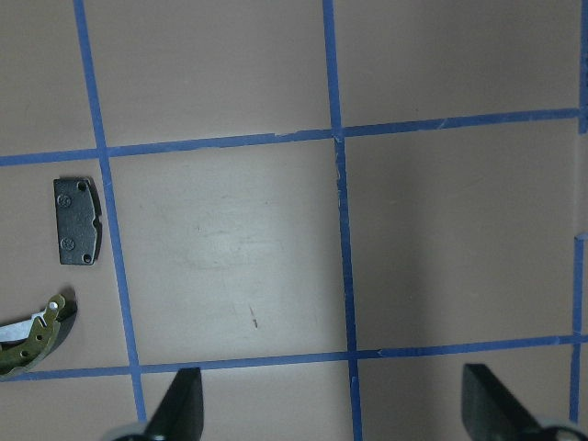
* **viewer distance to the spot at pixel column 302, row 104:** 0.424 m
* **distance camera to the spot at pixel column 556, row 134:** 0.424 m
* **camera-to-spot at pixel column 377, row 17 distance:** 0.410 m
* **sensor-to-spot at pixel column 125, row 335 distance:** 0.469 m
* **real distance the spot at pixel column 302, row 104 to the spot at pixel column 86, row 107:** 0.218 m
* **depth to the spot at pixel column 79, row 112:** 0.430 m
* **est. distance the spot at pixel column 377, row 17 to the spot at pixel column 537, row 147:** 0.204 m
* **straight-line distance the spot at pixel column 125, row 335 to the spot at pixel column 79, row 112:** 0.241 m
